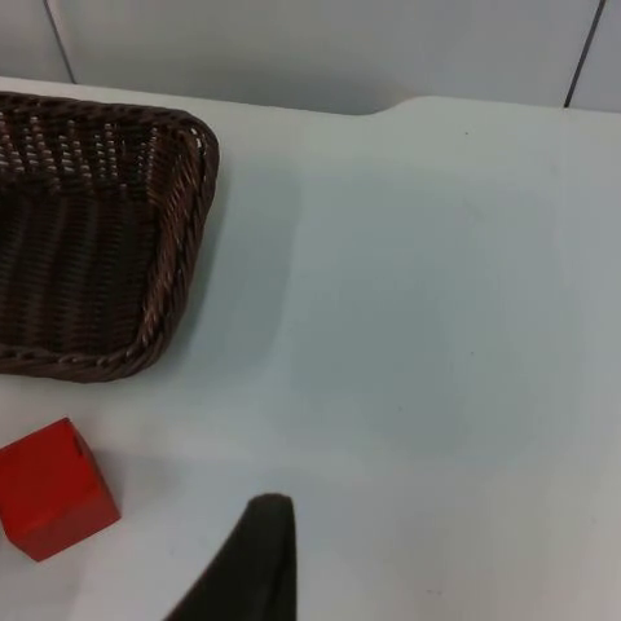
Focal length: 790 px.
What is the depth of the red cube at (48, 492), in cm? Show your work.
True size: about 6.4 cm
Opposite edges: (22, 439), (73, 543)
Apparent size = sqrt((73 - 22)^2 + (543 - 439)^2) = 116 px
Depth = focal length * true size / apparent size = 790 * 6.4 / 116 = 43.6 cm
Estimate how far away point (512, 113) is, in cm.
60.4
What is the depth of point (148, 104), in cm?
60.7
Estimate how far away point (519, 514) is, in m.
0.447
